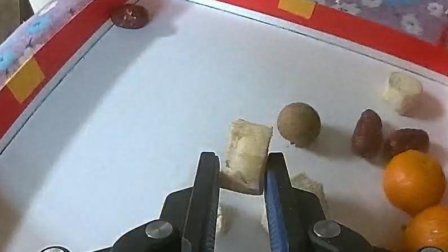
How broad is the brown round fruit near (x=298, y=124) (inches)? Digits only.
0.9
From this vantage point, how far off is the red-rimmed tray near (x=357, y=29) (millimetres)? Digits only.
227
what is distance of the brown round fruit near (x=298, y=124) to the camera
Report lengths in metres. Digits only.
0.168
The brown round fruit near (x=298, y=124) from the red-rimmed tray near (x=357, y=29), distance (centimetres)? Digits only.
9.7
